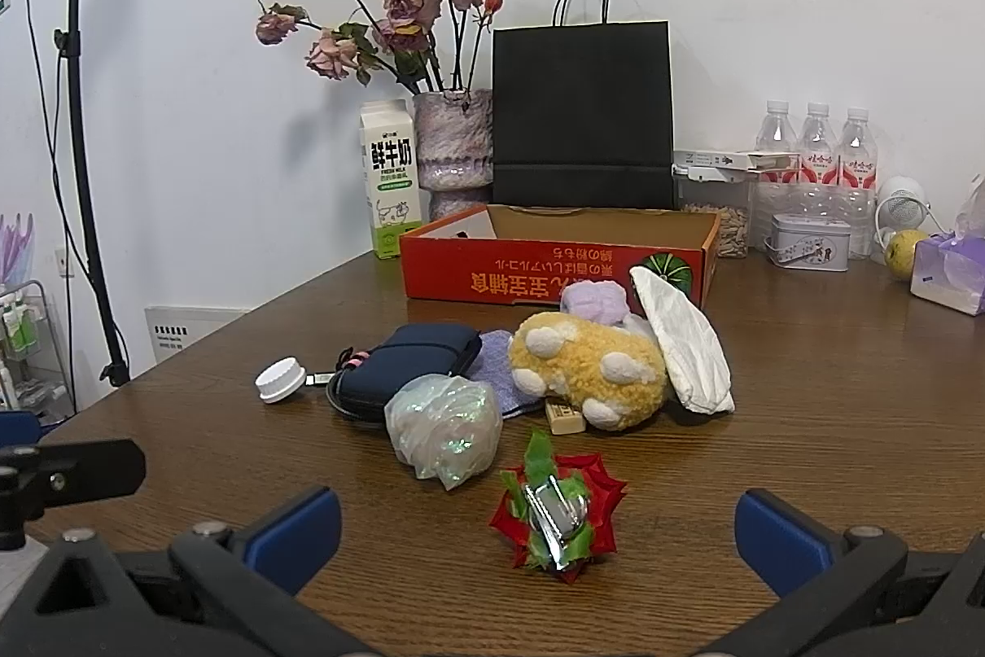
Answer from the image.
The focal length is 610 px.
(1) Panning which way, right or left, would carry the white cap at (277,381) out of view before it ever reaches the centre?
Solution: Right
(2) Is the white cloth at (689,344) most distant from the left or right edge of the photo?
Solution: Left
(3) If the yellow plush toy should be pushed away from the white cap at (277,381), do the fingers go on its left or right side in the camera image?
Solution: Left
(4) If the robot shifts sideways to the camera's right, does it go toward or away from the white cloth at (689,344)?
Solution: Toward
